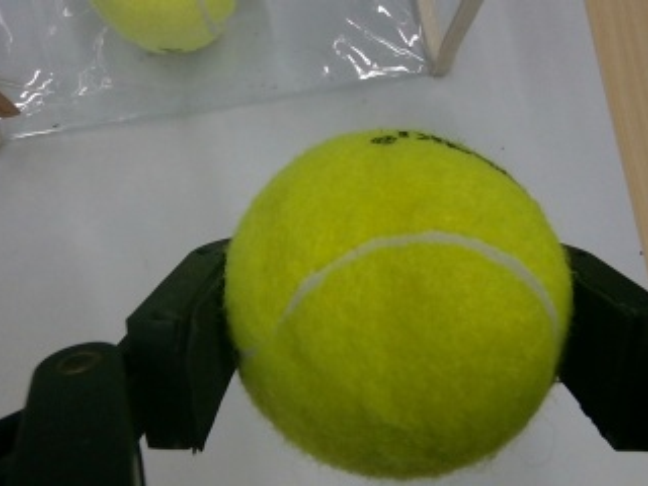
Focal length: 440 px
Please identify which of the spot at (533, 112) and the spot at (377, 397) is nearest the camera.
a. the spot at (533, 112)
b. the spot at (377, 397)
b
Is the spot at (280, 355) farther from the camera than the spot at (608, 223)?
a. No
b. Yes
a
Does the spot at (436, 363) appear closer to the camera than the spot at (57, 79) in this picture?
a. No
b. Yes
b
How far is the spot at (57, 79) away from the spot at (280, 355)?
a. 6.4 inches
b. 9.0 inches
b
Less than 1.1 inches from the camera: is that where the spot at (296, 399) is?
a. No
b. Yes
a
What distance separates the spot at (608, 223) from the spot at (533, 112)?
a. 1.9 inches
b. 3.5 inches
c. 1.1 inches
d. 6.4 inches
b
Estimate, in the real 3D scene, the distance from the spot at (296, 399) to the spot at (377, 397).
0.5 inches
